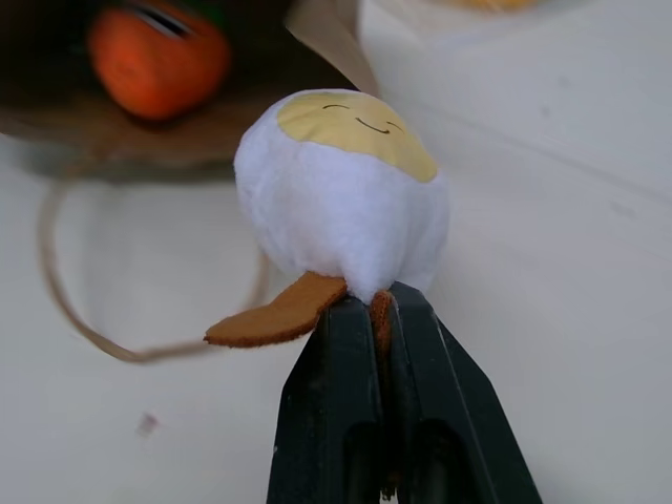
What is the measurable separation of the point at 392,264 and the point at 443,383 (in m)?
0.035

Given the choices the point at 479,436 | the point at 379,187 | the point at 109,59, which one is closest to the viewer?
the point at 479,436

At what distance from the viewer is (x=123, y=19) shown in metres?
0.199

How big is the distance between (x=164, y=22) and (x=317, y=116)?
0.142m

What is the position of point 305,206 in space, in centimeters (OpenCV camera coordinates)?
(-0.6, -1.1, 10.1)

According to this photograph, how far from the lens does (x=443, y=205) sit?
0.382 feet

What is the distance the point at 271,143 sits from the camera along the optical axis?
0.115m

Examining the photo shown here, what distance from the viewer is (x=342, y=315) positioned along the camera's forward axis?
2.92 inches

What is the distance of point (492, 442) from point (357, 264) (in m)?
0.043

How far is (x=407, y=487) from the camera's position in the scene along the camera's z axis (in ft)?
0.201

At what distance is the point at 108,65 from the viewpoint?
0.655 feet

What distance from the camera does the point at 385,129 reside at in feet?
0.371

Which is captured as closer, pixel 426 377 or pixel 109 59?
pixel 426 377

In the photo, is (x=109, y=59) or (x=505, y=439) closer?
(x=505, y=439)

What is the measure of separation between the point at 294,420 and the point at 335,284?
0.034 m

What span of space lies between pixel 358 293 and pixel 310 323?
0.014 metres

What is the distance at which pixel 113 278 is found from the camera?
0.587 feet

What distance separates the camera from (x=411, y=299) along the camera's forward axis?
0.267 ft

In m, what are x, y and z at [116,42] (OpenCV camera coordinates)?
(-0.104, -0.102, 0.198)

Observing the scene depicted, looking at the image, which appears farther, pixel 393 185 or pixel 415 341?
pixel 393 185

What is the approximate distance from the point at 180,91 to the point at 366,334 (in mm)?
190

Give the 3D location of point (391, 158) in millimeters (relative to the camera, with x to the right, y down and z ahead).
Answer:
(16, -24, 105)

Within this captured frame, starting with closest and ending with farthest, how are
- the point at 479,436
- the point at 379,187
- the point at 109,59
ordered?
the point at 479,436 → the point at 379,187 → the point at 109,59
